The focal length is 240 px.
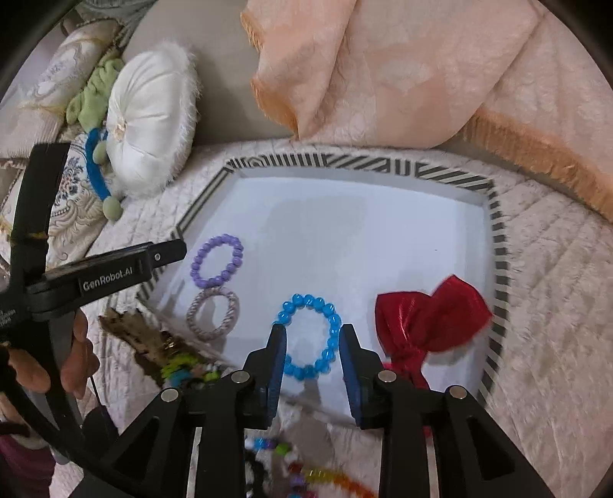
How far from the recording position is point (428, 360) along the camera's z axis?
14.5cm

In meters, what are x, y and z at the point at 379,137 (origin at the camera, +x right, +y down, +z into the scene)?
(0.093, -0.177, 0.265)

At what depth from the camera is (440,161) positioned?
0.791ft

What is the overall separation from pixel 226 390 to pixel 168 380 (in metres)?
0.149

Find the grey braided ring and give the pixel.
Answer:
(213,314)

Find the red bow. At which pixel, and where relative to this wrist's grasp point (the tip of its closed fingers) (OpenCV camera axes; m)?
(433, 318), offset (0.079, -0.007, 0.005)

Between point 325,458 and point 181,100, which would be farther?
point 181,100

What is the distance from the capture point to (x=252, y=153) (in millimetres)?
384

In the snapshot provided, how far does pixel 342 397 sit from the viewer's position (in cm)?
15.0

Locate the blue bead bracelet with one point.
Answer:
(310, 337)

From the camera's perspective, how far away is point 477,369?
0.398ft

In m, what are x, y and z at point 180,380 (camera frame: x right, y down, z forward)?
(-0.108, 0.092, 0.164)

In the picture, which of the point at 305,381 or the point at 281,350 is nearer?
the point at 281,350

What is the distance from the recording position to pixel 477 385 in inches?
4.30

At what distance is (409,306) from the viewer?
0.496 ft

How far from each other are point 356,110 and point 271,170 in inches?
5.66

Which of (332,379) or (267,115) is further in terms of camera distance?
(267,115)

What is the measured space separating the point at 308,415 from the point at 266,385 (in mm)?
100

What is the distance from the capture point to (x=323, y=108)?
0.911 feet

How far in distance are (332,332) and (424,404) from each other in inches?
4.43
